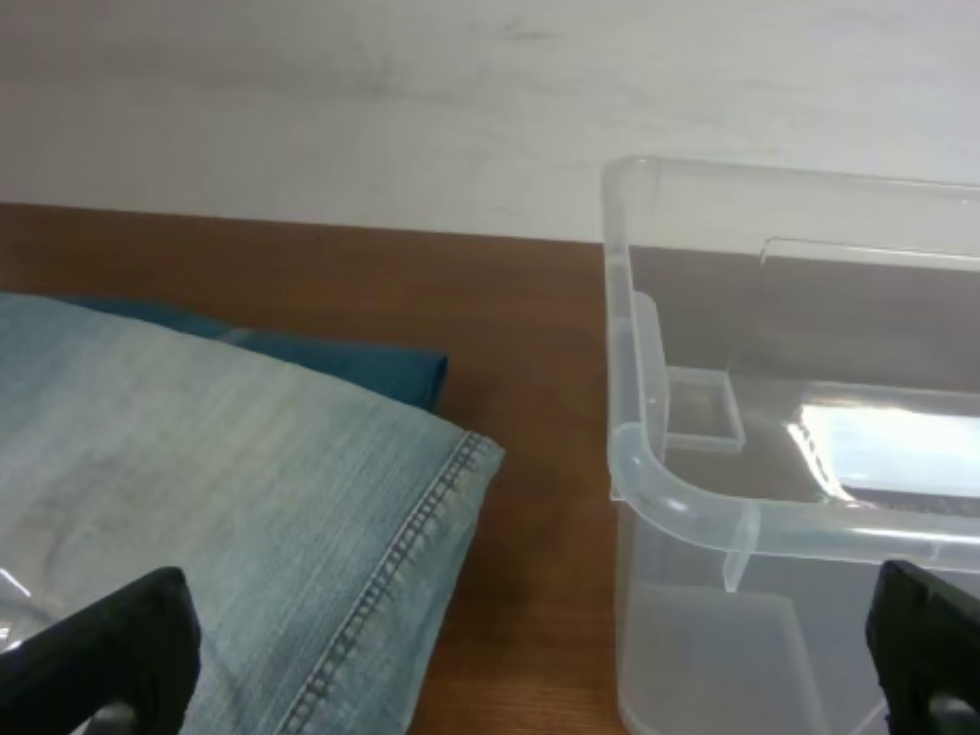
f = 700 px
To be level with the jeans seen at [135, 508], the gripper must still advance 4.4 inches.
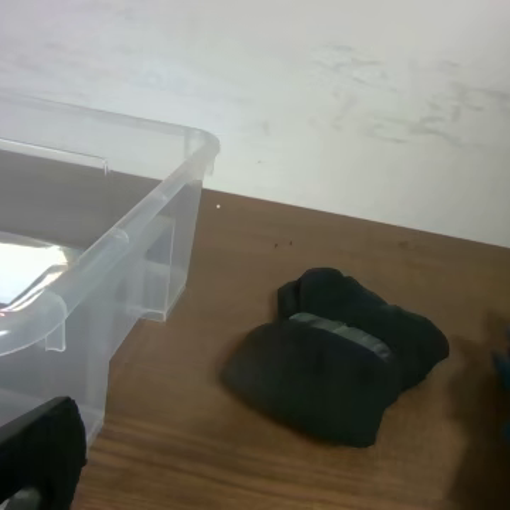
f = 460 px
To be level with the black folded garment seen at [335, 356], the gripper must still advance 7.1 inches.
